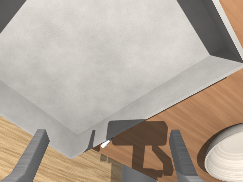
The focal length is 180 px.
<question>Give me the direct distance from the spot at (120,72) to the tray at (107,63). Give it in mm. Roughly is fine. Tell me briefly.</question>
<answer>Looks like 21 millimeters.</answer>
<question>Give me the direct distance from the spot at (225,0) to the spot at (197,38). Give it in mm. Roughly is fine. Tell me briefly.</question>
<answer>Looks like 45 millimeters.</answer>
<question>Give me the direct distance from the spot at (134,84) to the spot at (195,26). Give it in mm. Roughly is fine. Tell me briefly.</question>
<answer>Looks like 102 millimeters.</answer>
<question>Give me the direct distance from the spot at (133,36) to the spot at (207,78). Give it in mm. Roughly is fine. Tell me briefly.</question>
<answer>Looks like 94 millimeters.</answer>
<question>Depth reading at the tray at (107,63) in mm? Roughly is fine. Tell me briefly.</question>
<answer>I'd estimate 234 millimeters.</answer>
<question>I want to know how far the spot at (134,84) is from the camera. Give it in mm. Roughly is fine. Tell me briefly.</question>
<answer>251 millimeters.</answer>
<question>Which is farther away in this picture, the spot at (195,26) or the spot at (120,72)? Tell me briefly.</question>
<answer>The spot at (120,72).</answer>
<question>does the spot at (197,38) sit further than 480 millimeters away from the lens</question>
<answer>no</answer>
